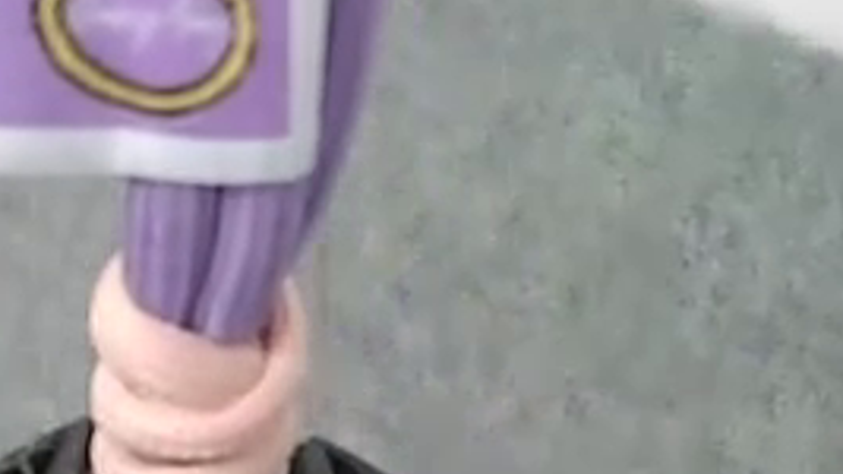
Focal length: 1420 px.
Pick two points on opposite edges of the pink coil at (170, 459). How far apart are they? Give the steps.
Actual size ≈ 1.6 cm
Edge pixels: (93, 459), (292, 459)
Size in pixels = 292 - 93 = 199 px
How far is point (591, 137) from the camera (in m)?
0.453
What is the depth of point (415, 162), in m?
0.452
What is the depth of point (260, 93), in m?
0.089
